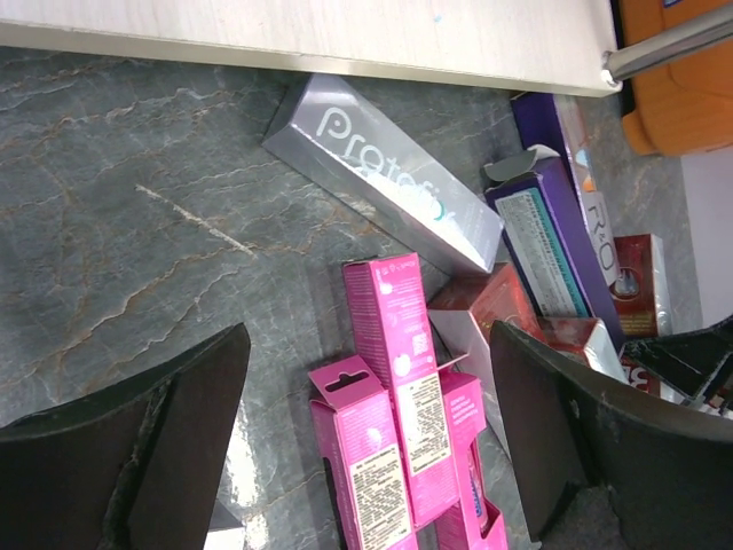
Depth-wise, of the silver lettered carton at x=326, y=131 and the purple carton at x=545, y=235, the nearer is the silver lettered carton.
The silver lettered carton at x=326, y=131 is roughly 2.1in across.
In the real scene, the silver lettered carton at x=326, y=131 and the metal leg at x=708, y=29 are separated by 11.9in, point to point.
